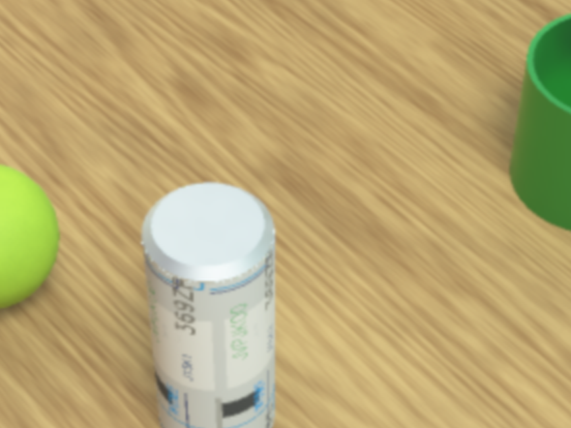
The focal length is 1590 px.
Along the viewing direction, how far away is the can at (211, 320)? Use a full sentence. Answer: The distance from the camera to the can at (211, 320) comes out to 63.4 centimeters.
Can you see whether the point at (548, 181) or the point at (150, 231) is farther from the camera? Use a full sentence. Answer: Of the point at (548, 181) and the point at (150, 231), the more remote from the camera is the point at (548, 181).
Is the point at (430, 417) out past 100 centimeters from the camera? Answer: no
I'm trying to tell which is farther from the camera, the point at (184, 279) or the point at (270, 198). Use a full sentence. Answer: Comparing the point at (270, 198) and the point at (184, 279), the more distant object is the point at (270, 198).
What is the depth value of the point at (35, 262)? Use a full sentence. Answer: Seen from the camera, the point at (35, 262) lies at a depth of 74.3 centimeters.
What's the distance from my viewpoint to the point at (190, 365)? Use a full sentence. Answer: The point at (190, 365) has a depth from the camera of 65.8 centimeters.
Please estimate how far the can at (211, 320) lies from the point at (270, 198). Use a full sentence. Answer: In the real scene, the can at (211, 320) and the point at (270, 198) are separated by 19.9 centimeters, point to point.
